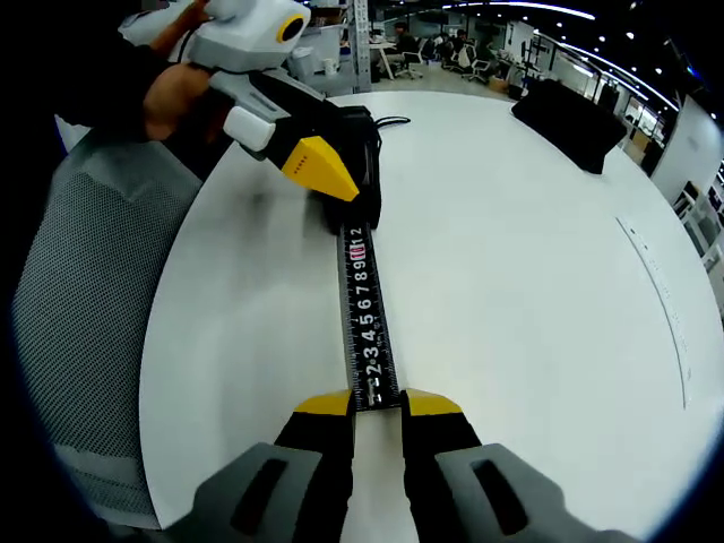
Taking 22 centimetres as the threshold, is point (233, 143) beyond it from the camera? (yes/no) yes
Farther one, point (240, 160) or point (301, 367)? point (240, 160)
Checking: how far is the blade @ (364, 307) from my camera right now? 14.0 centimetres
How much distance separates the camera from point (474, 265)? 16.7 centimetres
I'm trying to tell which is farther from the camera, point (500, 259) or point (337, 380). point (500, 259)
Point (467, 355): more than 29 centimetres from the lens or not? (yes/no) no
